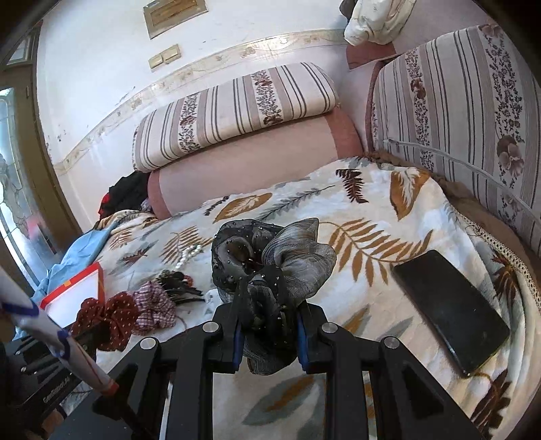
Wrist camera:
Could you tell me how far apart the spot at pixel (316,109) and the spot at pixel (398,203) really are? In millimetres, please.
Around 399 mm, point to point.
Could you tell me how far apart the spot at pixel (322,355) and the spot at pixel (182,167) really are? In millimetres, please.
Around 731 mm, point to point.
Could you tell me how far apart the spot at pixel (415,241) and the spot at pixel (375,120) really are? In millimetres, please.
Around 469 mm, point to point.
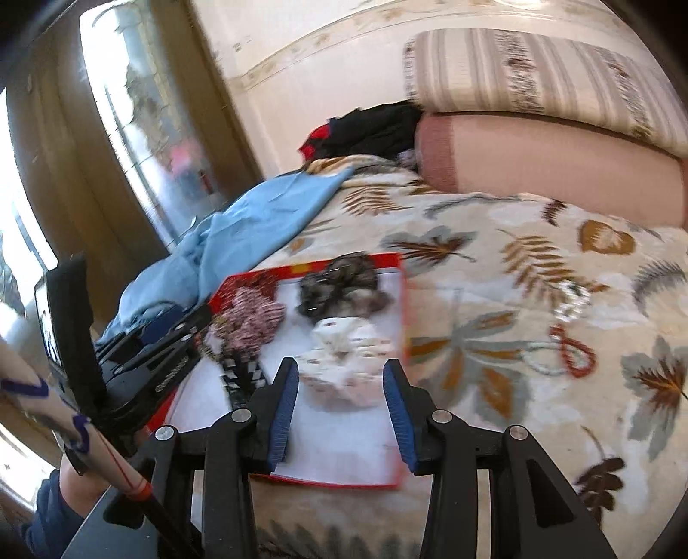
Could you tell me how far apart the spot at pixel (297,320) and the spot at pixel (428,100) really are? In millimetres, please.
Around 526 mm, point to point.
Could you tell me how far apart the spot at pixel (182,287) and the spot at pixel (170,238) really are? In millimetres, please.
Around 718 mm, point to point.
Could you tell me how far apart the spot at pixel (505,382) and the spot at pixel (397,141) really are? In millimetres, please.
Around 665 mm, point to point.
